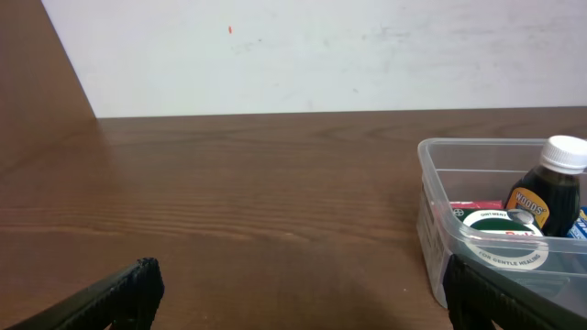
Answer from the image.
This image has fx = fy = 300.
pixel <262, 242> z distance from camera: 33 cm
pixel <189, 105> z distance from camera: 64 cm
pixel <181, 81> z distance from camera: 61 cm
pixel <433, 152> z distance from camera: 28 cm
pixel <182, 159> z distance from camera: 50 cm
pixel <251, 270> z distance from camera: 29 cm
